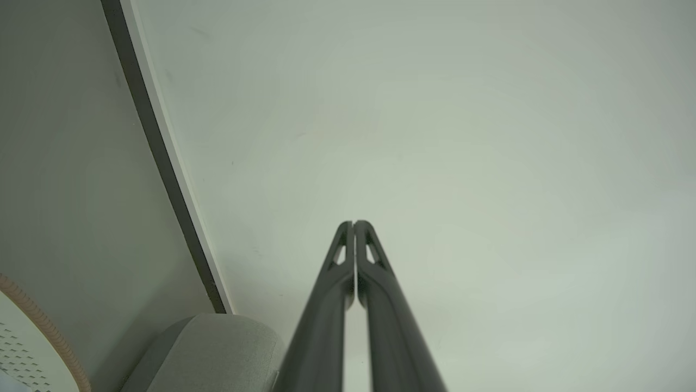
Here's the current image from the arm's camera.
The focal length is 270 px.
[INFO] the point at (139,162) distance to camera (mm): 603
[INFO] nearer item, the point at (379,88) vs the point at (375,183): point at (379,88)
[INFO] camera-to-point at (244,368) distance (mm): 556
